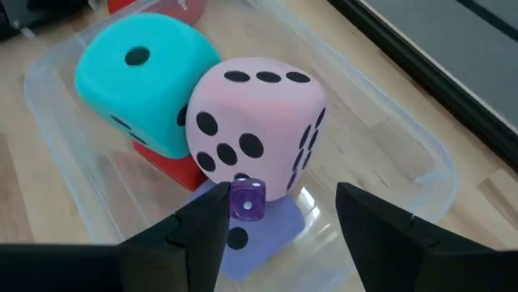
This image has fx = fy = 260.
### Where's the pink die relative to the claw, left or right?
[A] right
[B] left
[B]

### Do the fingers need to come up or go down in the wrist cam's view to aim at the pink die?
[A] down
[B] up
[B]

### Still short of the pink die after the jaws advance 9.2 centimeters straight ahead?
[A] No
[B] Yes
[A]

